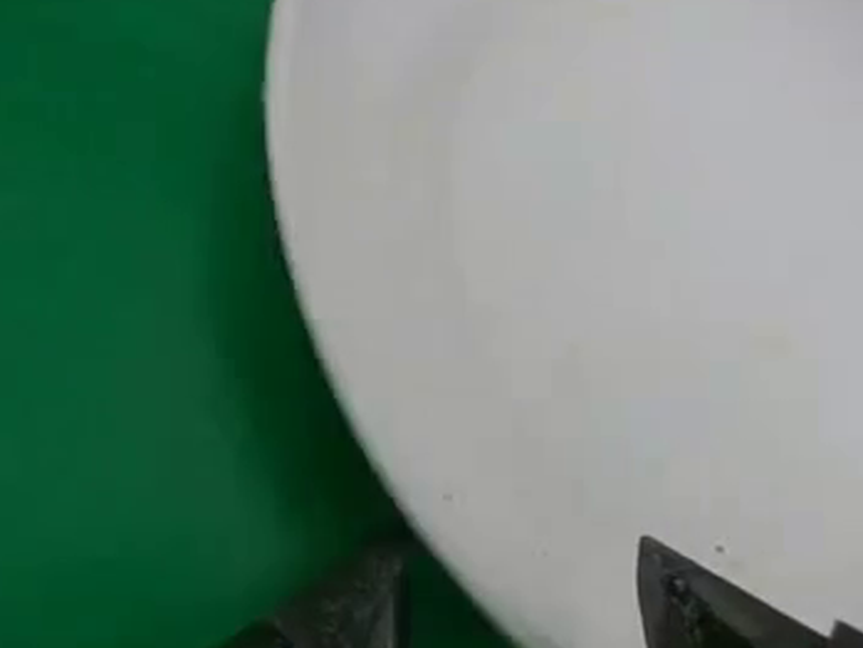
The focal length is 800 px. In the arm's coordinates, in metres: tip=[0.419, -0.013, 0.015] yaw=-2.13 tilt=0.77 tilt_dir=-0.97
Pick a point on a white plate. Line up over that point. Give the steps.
White plate: at (733, 268)
Spot straight below the gripper: (491, 559)
Error right in the image ≈ 0.054 m
Error up in the image ≈ 0.059 m
Image right, in the arm's axes = (cos(yaw), sin(yaw)) = (cos(-2.13), sin(-2.13)) = (-0.531, -0.848)
Image up, in the arm's axes = (-sin(yaw), cos(yaw)) = (0.848, -0.531)
Move = error right * image right + error up * image up = 0.054 * (-0.531, -0.848) + 0.059 * (0.848, -0.531) = (0.021, -0.077) m
Target = tip + move = (0.419, -0.013) + (0.021, -0.077) = (0.440, -0.090) m
Distance to move = sqrt(0.021^2 + (-0.077)^2) = 0.080 m
Lined up before the move (within 0.02 m)? 0.080 >= 0.02, so no
